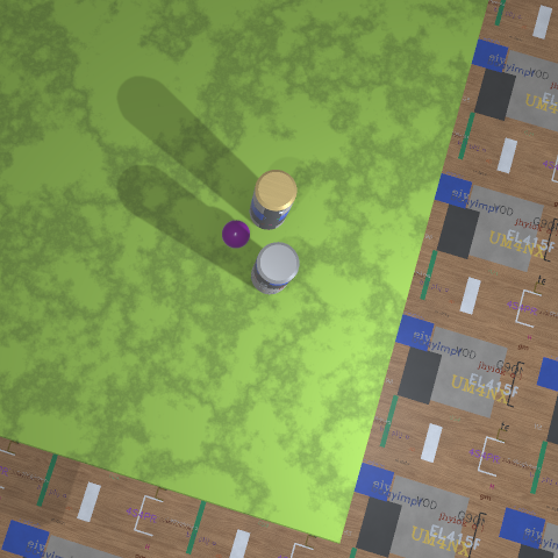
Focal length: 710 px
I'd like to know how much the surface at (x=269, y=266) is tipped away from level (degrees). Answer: 1
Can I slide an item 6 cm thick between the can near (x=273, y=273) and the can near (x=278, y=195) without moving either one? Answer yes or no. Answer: no
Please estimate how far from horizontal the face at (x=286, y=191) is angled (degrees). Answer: 1
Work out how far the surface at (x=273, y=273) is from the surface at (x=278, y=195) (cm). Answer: 10
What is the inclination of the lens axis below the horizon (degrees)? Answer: 81
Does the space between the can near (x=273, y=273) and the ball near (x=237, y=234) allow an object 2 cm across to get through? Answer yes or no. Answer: yes
